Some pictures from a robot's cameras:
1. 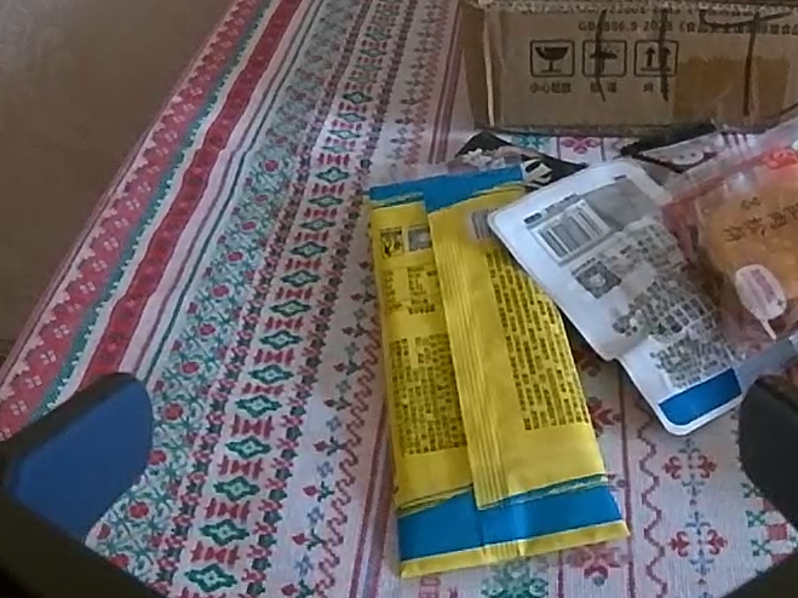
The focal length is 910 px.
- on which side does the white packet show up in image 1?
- right
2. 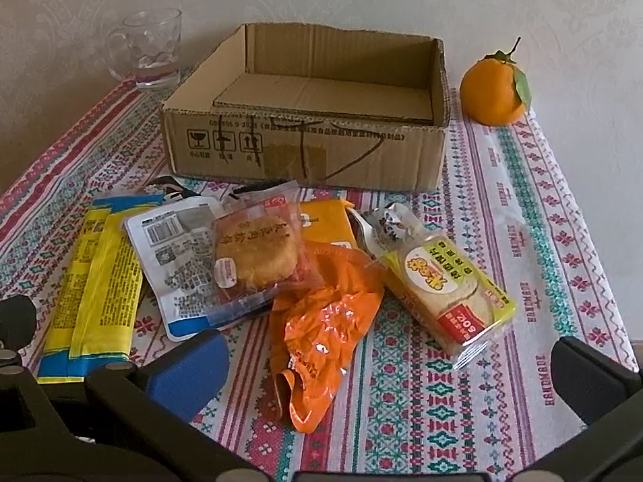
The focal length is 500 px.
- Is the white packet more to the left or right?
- left
